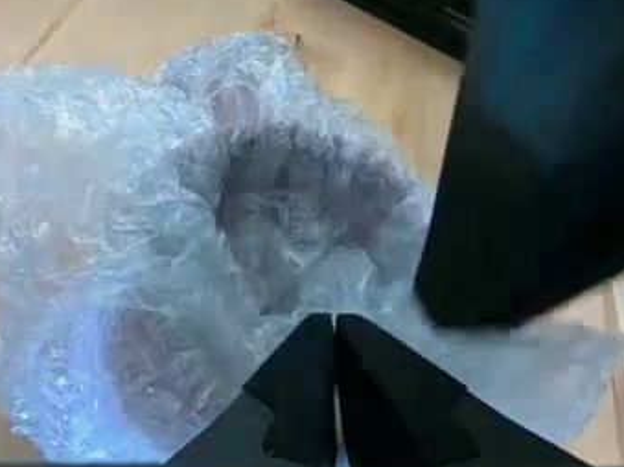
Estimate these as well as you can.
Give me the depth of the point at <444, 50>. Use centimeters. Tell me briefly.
Looks like 39.7 centimetres.
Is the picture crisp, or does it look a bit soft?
It looks rather soft, with blurry edges in places.
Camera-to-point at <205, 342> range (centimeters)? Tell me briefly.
About 11.8 centimetres from the camera.
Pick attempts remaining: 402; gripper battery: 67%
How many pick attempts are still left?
402 pick attempts
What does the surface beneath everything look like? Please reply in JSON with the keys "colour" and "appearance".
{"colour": "light tan", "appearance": "wood-like, with visible seams"}
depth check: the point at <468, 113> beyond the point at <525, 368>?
No.
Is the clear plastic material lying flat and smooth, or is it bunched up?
It is bunched up and heavily wrinkled.
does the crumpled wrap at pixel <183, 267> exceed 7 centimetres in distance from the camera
Yes.
